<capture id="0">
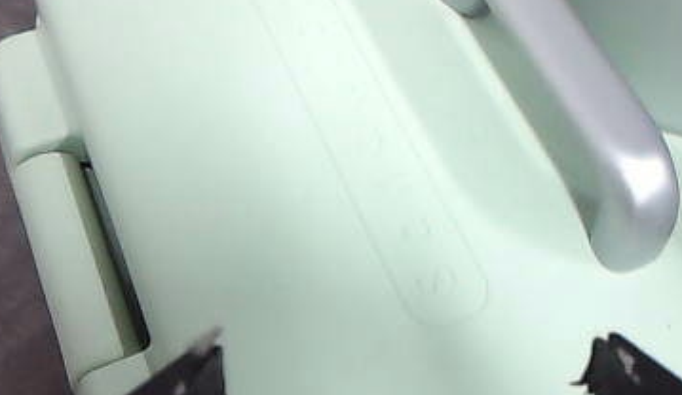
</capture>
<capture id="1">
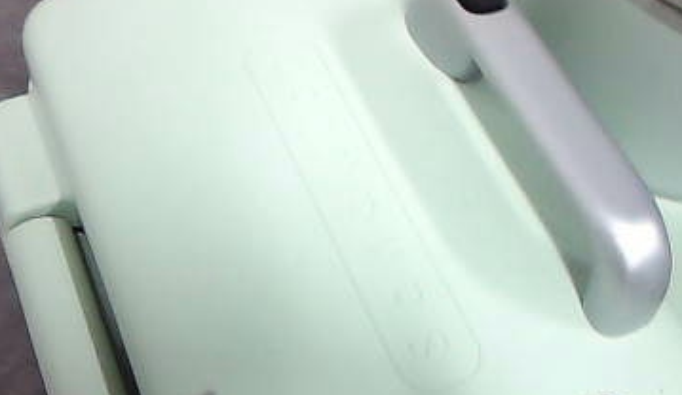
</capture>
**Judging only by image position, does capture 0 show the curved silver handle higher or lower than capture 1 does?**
higher

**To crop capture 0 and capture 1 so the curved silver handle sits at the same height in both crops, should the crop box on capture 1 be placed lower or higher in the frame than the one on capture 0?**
lower

